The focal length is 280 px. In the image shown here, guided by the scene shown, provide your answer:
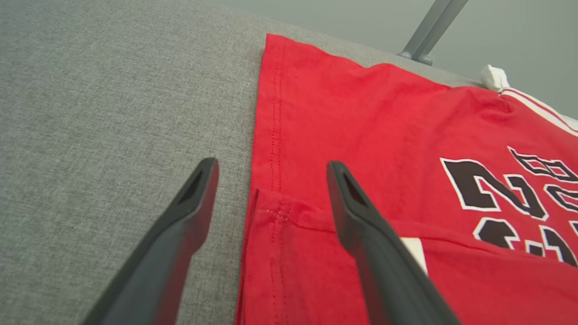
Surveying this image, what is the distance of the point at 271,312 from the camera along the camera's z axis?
112 mm

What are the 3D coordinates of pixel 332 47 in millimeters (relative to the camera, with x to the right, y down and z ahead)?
(45, -119, 291)

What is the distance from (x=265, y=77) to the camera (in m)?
0.204

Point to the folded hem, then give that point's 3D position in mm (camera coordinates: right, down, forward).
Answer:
[275, 254], at (-6, 42, 126)

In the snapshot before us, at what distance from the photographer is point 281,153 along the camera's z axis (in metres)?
0.164

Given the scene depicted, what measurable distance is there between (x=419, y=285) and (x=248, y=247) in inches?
2.99

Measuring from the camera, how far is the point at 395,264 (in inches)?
2.76

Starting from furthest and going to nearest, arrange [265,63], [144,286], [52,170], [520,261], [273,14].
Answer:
[273,14]
[265,63]
[520,261]
[52,170]
[144,286]

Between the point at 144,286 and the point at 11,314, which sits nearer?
the point at 144,286

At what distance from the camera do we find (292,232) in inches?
5.33

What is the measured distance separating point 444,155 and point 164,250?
20.2 centimetres

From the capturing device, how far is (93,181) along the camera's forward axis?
12.5 cm

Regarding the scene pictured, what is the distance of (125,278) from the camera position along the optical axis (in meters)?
0.060

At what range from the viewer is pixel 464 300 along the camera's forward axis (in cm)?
13.8

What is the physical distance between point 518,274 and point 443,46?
25.88 inches

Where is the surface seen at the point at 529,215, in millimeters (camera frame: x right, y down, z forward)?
(159, 35, 193)

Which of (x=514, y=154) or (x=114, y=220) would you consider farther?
(x=514, y=154)

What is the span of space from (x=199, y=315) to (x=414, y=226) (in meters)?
0.114
